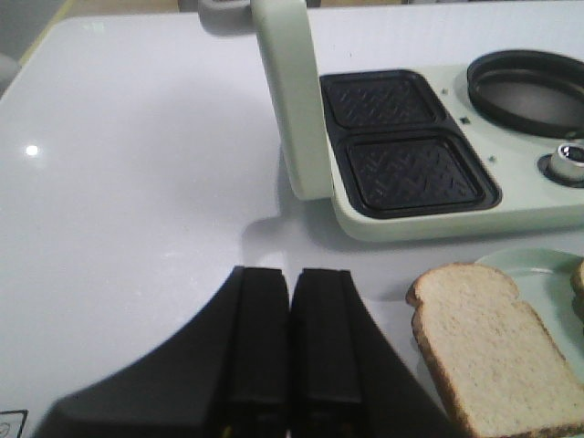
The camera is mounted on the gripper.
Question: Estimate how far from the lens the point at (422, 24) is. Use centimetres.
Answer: I'd say 79.4 centimetres.

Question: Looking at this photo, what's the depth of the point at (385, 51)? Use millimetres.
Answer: Roughly 719 millimetres.

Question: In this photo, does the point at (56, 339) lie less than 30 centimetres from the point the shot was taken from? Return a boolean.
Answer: False

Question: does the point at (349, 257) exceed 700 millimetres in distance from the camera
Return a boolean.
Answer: False

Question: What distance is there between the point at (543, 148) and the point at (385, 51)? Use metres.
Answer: Close to 0.345 metres.

